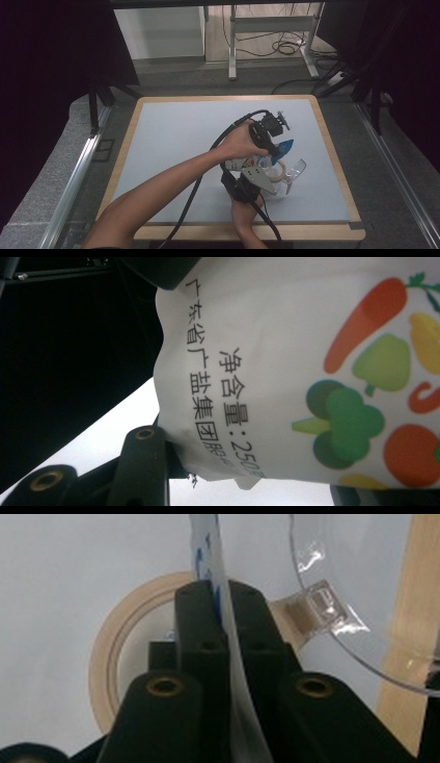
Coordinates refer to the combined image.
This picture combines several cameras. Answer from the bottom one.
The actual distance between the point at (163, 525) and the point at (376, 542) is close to 140 millimetres.
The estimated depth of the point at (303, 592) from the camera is 163 millimetres.
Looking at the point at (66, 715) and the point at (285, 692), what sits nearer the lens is the point at (285, 692).
